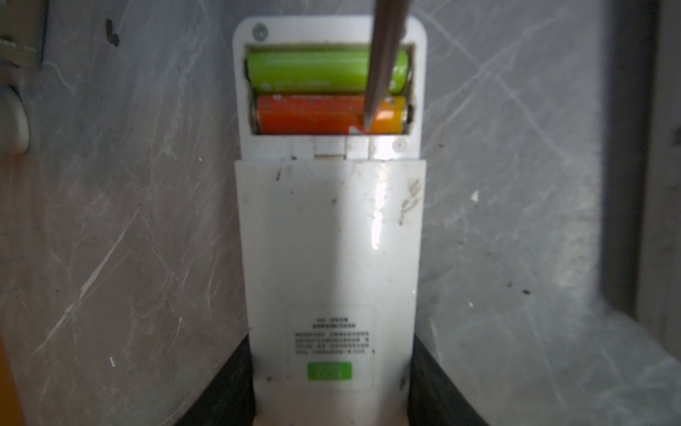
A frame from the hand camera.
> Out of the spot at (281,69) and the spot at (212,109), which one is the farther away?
The spot at (212,109)
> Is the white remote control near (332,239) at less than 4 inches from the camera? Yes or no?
Yes
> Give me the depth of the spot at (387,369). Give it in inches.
3.1 inches
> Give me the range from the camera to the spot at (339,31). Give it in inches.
2.5 inches
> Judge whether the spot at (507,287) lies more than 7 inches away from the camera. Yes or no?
No
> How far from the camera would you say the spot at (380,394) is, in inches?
3.2 inches
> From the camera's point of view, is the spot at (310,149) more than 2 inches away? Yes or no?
Yes
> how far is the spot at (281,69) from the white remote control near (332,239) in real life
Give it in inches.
1.8 inches
